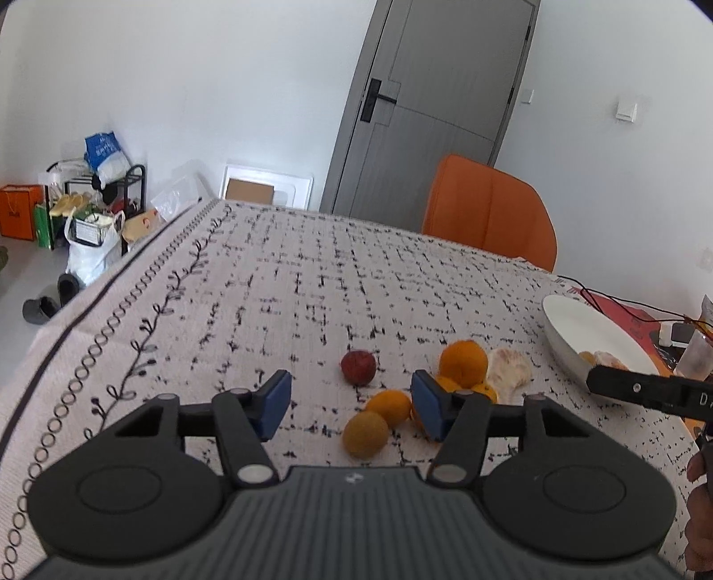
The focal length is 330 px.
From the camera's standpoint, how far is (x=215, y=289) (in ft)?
0.893

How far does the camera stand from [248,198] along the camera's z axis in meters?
1.584

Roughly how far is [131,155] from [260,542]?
199.2 cm

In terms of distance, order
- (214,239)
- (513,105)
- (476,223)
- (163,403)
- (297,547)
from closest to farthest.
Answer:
1. (297,547)
2. (163,403)
3. (214,239)
4. (476,223)
5. (513,105)

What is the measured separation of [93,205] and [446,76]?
1924 mm

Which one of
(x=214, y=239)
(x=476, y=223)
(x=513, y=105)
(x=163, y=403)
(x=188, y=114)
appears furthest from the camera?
(x=513, y=105)

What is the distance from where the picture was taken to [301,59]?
51.24 inches

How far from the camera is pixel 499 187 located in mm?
846

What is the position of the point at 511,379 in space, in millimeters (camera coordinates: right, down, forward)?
(134, 69, 254)

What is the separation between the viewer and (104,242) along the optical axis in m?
1.175

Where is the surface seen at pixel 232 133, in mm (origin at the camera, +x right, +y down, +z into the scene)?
(-616, -834, 1455)

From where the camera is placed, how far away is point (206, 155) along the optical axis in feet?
4.879

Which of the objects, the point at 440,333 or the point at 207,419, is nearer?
the point at 207,419

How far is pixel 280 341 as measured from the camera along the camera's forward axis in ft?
0.785

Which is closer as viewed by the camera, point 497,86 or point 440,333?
point 440,333

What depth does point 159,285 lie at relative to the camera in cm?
25.3

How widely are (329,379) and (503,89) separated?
6.302ft

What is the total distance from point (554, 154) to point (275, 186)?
4.507 feet

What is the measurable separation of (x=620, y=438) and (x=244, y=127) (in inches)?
69.98

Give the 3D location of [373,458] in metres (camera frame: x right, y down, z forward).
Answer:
(0.011, 0.093, 0.176)

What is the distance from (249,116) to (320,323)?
61.46 inches

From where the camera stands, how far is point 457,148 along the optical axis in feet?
5.321

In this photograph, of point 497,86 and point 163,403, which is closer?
point 163,403
